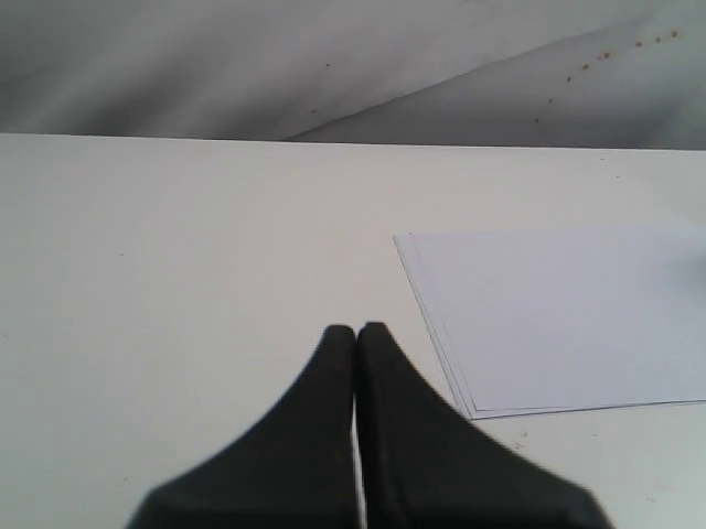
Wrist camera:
Is the spot at <125, 260> more remote from the camera than the spot at <662, 75>?
a) No
b) Yes
a)
please estimate depth for the spot at <553, 77>
a) 14.7 cm
b) 45.2 cm
c) 25.8 cm
d) 79.1 cm
d)
distance the spot at <662, 75> and the spot at <140, 257>
a) 38.8 cm
b) 75.7 cm
c) 19.9 cm
b)
Report the depth value at the spot at <306, 127>.
a) 80.6 cm
b) 41.1 cm
c) 21.0 cm
d) 10.7 cm
a)
Checking: how far is the spot at <140, 257> from my camera right now?
a) 22.5 cm
b) 46.5 cm
c) 10.9 cm
d) 95.8 cm
b)
Between the spot at <406, 82> and the spot at <388, 405>, which is at greater depth?
a) the spot at <388, 405>
b) the spot at <406, 82>
b)
